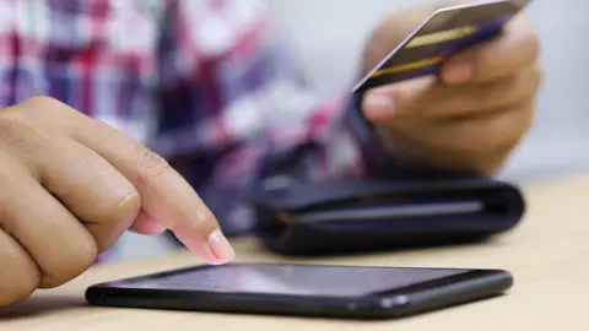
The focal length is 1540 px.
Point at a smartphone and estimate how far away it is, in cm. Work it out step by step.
Location: (303, 289)
Endpoints: (86, 293), (509, 286)
Apparent span = √((509 − 86)² + (293 − 286)²) = 423 px
Actual span ≈ 14.3 cm
Distance = focal length × actual span ÷ apparent span = 1540 × 14.3 ÷ 423 = 52.1 cm
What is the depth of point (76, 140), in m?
0.558
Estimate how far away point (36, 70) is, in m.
0.921
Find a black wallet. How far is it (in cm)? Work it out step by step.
Location: (383, 215)
Endpoints: (258, 220), (523, 207)
Apparent span = √((523 − 258)² + (220 − 207)²) = 265 px
Actual span ≈ 12.0 cm
Distance = focal length × actual span ÷ apparent span = 1540 × 12.0 ÷ 265 = 69.7 cm
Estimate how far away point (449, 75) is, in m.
0.710
